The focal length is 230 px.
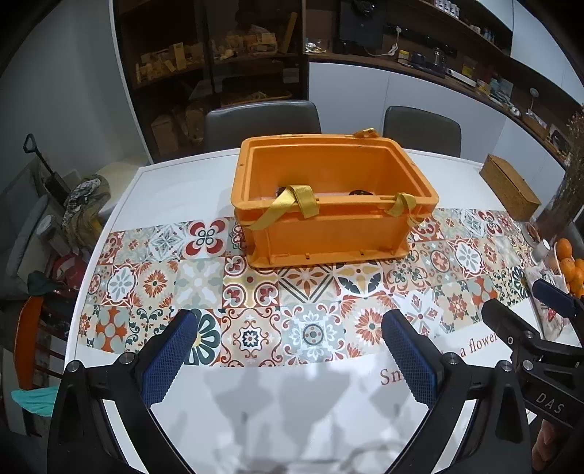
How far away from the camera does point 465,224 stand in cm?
43.8

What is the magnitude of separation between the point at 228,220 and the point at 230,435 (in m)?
0.389

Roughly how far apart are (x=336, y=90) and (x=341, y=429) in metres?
1.118

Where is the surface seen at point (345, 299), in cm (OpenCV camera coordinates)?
(8.9, 8.2, 34.0)

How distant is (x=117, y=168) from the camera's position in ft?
3.688

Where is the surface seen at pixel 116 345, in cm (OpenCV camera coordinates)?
(-30.5, 17.2, 28.1)

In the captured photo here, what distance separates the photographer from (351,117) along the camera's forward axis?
0.921 metres

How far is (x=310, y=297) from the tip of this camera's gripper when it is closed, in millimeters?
220

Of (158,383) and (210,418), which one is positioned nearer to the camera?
(158,383)

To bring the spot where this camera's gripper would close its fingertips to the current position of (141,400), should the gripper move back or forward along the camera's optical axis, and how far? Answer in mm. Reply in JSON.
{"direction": "back", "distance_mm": 84}

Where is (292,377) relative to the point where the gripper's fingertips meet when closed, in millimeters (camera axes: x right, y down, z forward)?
(4, 143, 141)

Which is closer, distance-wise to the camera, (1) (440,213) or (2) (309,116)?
(1) (440,213)

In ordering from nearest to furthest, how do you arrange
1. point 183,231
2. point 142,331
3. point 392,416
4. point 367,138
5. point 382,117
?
point 392,416, point 142,331, point 367,138, point 183,231, point 382,117

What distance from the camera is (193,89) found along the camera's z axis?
127.3 cm

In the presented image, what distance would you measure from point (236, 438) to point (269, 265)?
275mm

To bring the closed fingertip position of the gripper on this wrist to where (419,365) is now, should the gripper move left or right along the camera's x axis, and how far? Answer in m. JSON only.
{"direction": "right", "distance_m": 0.051}

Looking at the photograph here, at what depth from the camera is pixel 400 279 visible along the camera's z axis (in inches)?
14.05

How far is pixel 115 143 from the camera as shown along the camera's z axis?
110.6cm

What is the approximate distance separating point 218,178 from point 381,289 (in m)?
0.456

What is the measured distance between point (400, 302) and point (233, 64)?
5.334ft

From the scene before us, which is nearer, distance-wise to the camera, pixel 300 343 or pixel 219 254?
pixel 300 343

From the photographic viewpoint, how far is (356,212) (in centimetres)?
28.3

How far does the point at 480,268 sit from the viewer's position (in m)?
0.356

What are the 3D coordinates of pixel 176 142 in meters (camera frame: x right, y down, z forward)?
(-0.630, -0.592, 1.038)

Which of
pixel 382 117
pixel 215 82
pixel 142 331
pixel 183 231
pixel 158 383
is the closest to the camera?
pixel 158 383

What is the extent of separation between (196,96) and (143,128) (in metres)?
0.585

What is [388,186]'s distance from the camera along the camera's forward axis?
40.0 cm
